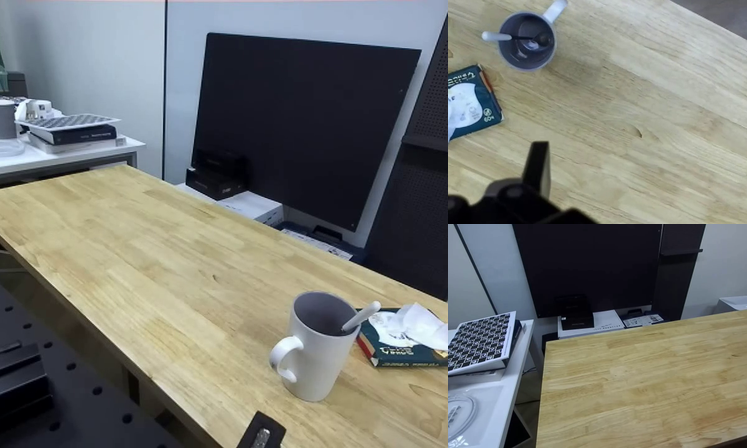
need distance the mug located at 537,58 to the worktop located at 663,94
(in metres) 0.243 meters.
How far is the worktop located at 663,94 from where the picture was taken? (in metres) 0.694 meters.
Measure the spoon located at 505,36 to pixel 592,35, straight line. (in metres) 0.180 meters.
